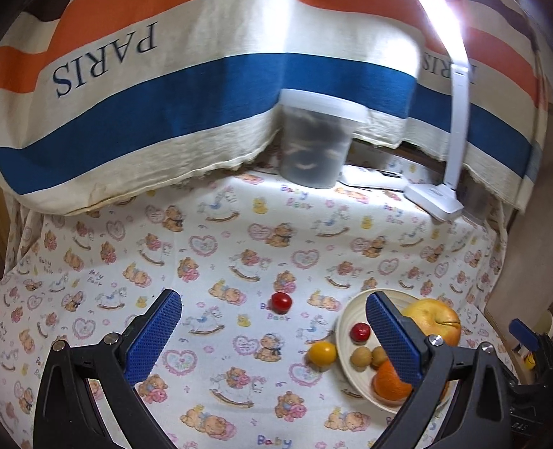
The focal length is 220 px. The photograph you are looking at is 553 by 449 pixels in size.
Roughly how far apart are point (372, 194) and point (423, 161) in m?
0.196

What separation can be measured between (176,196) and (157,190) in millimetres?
25

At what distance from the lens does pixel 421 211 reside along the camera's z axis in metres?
0.266

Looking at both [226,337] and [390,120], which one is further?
[390,120]

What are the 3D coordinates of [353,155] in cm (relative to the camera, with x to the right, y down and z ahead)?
(12.7, -11.4, 33.8)

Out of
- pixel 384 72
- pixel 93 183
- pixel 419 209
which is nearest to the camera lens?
pixel 93 183

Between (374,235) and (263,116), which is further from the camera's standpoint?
(374,235)

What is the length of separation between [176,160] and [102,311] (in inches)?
8.18

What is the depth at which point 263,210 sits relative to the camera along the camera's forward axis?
0.244m

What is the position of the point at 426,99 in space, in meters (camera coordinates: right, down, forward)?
(0.256, -0.214, 0.265)

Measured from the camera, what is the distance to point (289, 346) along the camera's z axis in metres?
0.221

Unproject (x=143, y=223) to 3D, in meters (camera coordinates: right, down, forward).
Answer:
(-0.170, -0.001, 0.247)

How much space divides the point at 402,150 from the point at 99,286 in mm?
539

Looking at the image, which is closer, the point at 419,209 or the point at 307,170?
the point at 307,170

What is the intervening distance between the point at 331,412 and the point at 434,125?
0.436m

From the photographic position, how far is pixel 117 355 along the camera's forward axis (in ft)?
0.175

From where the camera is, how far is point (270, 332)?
0.770 ft

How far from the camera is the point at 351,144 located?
334 mm

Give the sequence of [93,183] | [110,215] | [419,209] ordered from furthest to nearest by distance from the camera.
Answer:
1. [419,209]
2. [110,215]
3. [93,183]

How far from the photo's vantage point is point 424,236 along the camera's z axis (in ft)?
0.905

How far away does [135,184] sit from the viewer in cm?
18.2

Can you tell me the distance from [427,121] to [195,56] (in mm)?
366

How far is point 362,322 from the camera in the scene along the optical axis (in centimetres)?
23.9
